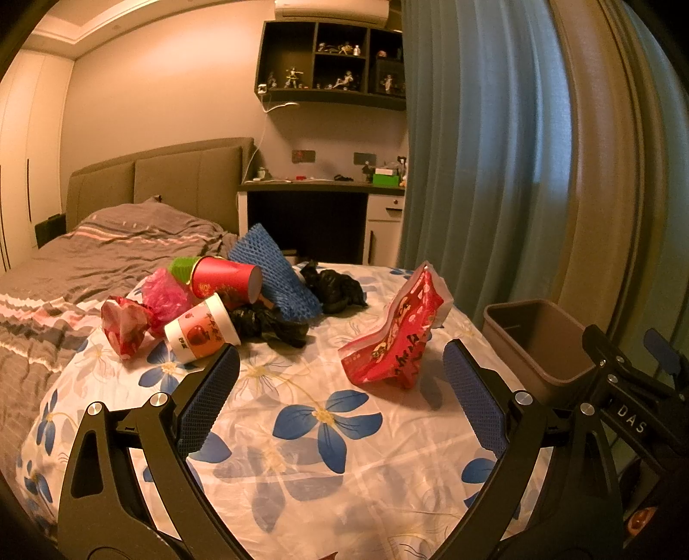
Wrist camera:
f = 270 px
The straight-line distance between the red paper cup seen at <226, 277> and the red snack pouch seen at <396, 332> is 220 millimetres.
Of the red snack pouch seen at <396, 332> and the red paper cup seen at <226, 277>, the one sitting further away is the red paper cup.
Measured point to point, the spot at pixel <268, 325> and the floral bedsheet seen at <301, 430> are 133 millimetres apart.
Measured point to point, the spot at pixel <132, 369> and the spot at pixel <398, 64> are 2084 millimetres apart.
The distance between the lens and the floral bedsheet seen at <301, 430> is 210 millimetres.
